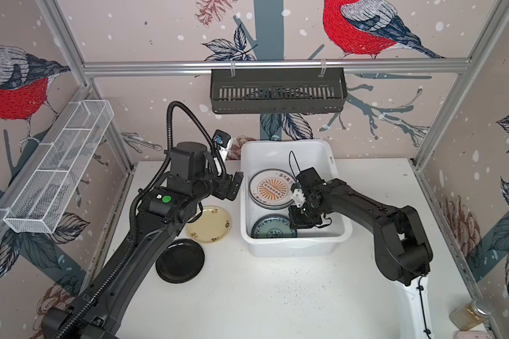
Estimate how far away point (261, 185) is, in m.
1.128
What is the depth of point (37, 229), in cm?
65.6
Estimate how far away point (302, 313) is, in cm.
85.5
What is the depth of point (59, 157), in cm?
81.1
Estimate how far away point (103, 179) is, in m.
1.124
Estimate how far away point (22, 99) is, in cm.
74.7
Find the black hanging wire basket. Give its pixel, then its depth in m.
(249, 91), 1.081 m
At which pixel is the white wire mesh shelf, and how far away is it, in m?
(34, 210), 0.706 m
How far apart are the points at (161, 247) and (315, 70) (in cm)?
72.3
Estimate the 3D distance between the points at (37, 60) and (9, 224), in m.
0.440
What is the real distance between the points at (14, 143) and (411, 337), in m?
0.989
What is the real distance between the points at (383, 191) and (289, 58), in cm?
58.9
